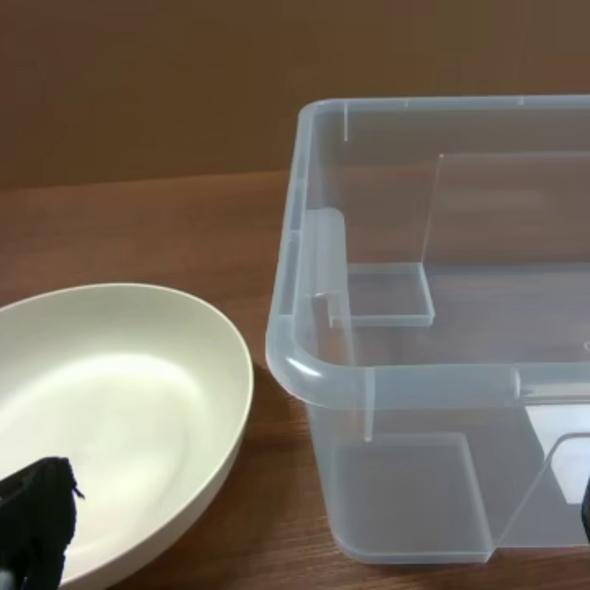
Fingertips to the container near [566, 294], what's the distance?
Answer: ~35.9 centimetres
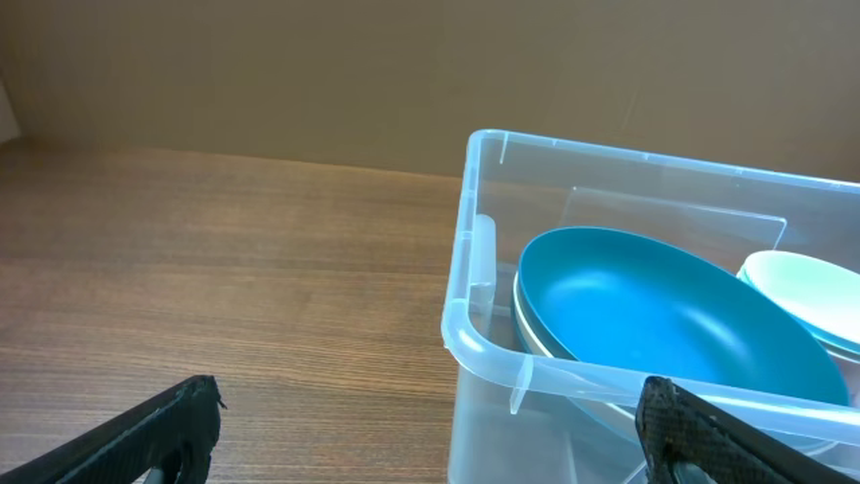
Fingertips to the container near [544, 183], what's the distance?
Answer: ~31.9 centimetres
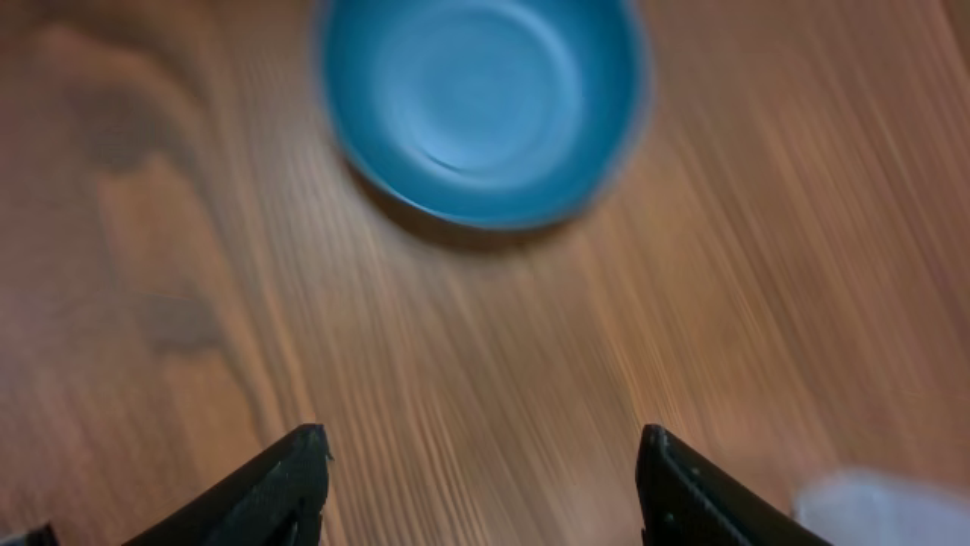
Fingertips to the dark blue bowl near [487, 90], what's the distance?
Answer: ~29.4 centimetres
